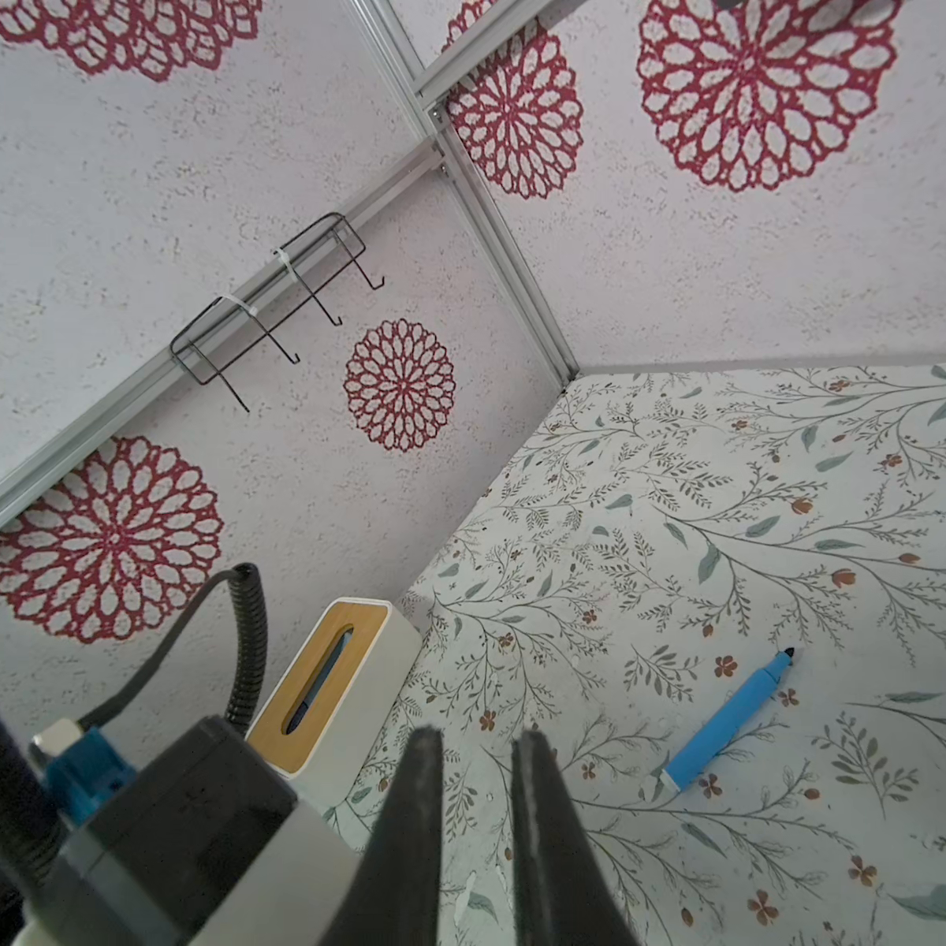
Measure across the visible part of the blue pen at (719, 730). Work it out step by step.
Physical size ≈ 12.0 cm
Edge pixels: (668, 785), (794, 652)
Size in pixels = sqrt((794 - 668)^2 + (785 - 652)^2) = 183 px
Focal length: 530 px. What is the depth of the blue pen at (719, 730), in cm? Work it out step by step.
Distance = focal length * physical size / size in pixels = 530 * 12.0 / 183 = 34.8 cm
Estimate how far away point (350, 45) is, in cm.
64.8
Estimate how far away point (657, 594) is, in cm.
46.6
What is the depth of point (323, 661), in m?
0.573
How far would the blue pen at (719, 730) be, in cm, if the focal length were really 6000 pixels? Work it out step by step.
Distance = focal length * physical size / size in pixels = 6000 * 12.0 / 183 = 393.4 cm
